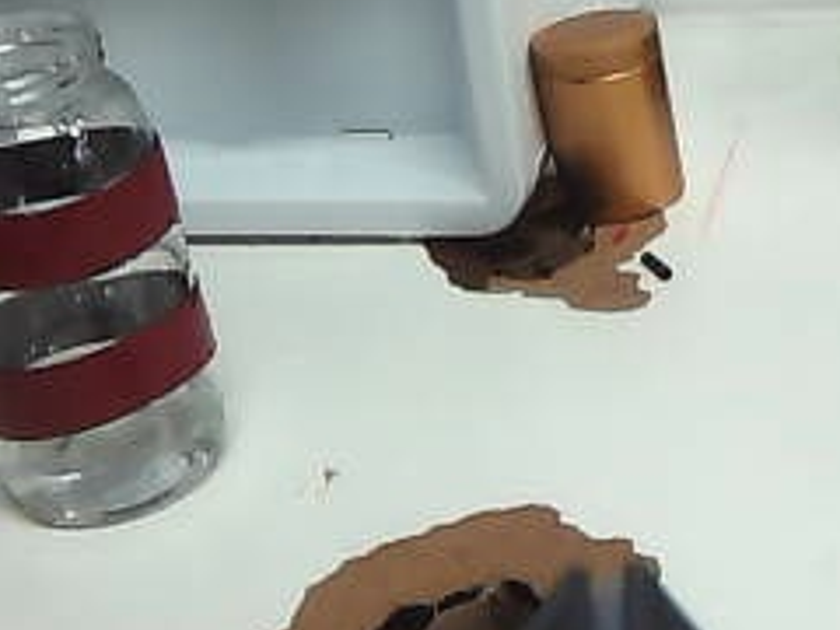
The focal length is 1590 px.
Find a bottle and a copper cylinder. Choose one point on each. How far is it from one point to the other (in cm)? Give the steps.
Bottle: at (54, 246), depth ≈ 39.6 cm
Copper cylinder: at (600, 64), depth ≈ 55.7 cm
Gap in the image plane ≈ 15.0 cm
Depth gap = 55.7 − 39.6 = 16.1 cm
Straight-line distance = √(gap in the image plane² + depth gap²) = √(15.0² + 16.1²) = 22.0 cm
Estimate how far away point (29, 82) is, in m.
0.393
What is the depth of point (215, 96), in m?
0.622
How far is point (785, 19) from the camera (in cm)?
75.7
